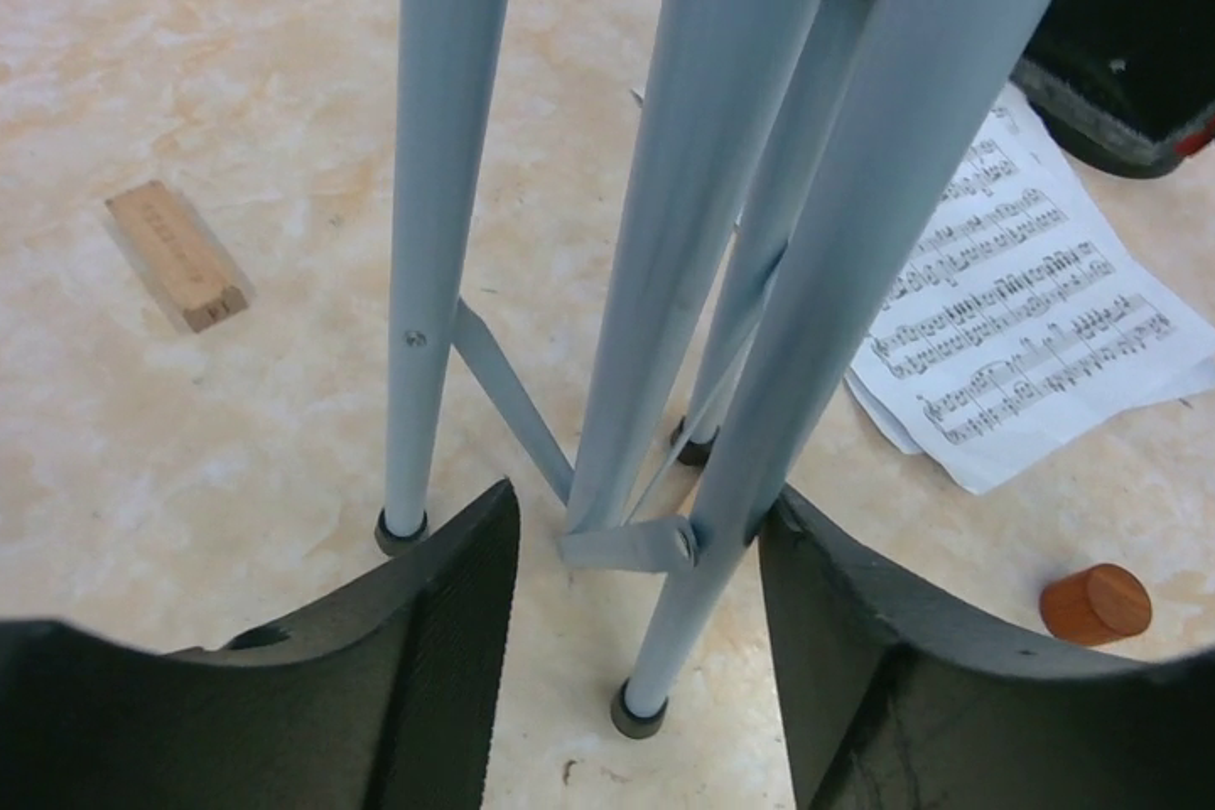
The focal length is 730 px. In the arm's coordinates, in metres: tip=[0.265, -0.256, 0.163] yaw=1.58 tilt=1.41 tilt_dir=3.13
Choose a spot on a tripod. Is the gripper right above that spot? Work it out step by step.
Tripod: at (679, 336)
Going straight down, the gripper lands at: (625, 538)
Offset right in the picture ≈ 0.002 m
Offset up in the picture ≈ 0.016 m
Picture right, in the arm's axes = (cos(yaw), sin(yaw)) = (cos(1.58), sin(1.58)) = (-0.009, 1.000)
Picture up, in the arm's axes = (-sin(yaw), cos(yaw)) = (-1.000, -0.009)
Move = offset right × picture right + offset up × picture up = 0.002 × (-0.009, 1.000) + 0.016 × (-1.000, -0.009) = (-0.016, 0.002) m
New position = tip + move = (0.265, -0.256) + (-0.016, 0.002) = (0.249, -0.254) m
Length of the move = √((-0.016)² + 0.002²) = 0.016 m
Lined up (within 0.02 m)? 0.016 < 0.02, so yes
